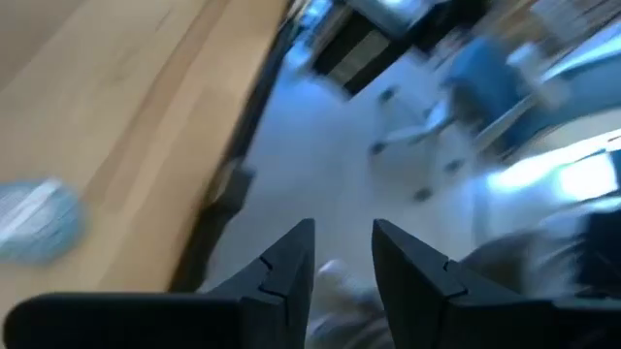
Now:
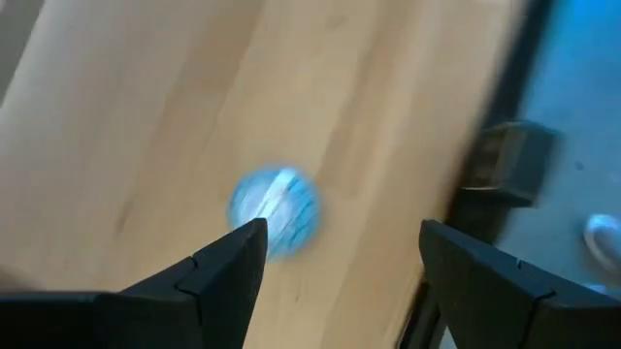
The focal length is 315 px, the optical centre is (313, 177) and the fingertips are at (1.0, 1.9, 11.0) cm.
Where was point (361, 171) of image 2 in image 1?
[125, 192]
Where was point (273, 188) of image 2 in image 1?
[34, 194]
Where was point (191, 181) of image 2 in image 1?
out of view
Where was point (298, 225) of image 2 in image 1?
[59, 226]
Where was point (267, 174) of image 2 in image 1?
[27, 185]
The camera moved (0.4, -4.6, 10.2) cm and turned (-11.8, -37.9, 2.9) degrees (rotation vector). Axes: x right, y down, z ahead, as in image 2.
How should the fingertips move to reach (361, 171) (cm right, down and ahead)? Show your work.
Match in image 1: (125, 192)
Lens distortion: small
With the camera's turn undone = (125, 192) rotated by (11.8, 37.9, -2.9) degrees = (351, 130)
Disparity in y = 130 − 171 = -41 px
Pixels from centre = 130 − 177 = -47 px
Depth = (focal length × move down − pixels from centre × move ahead) / disparity = (315 × (-4.6) − (-47) × 10.2) / (-41) = (-1449 − (-479.4)) / (-41) = -969.6 / (-41) = 23.6 cm
Right of the camera = (x − centre x) × depth / focal length = (361 − 313) × 23.6 / 315 = 3.6 cm
Down from the camera = (y − centre y) × depth / focal length = (171 − 177) × 23.6 / 315 = -0.4 cm
From the fingertips = (right, down, depth) − fingertips = (3.6, -0.4, 23.6) − (1.0, 1.9, 11.0) = (2.6, -2.3, 12.6) cm
Between the fingers? no
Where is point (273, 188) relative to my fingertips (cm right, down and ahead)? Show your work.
Match in image 1: (34, 194)
Lens distortion: small
With the camera's turn undone = (34, 194) rotated by (11.8, 37.9, -2.9) degrees = (292, 137)
Disparity in y = 137 − 188 = -51 px
Pixels from centre = 137 − 177 = -40 px
Depth = (focal length × move down − pixels from centre × move ahead) / disparity = (315 × (-4.6) − (-40) × 10.2) / (-51) = (-1449 − (-408)) / (-51) = -1041 / (-51) = 20.4 cm
Right of the camera = (x − centre x) × depth / focal length = (273 − 313) × 20.4 / 315 = -2.6 cm
Down from the camera = (y − centre y) × depth / focal length = (188 − 177) × 20.4 / 315 = 0.7 cm
From the fingertips = (right, down, depth) − fingertips = (-2.6, 0.7, 20.4) − (1.0, 1.9, 11.0) = (-3.6, -1.2, 9.4) cm
Between the fingers? no
